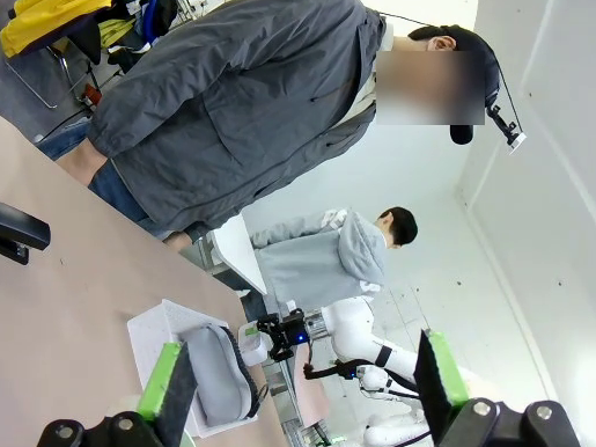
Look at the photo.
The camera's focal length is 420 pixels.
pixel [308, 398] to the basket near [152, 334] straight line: 1722 millimeters
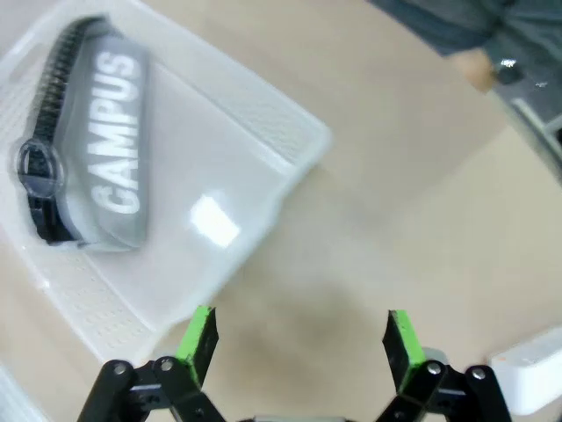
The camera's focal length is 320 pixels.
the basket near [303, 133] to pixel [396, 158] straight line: 109 millimeters
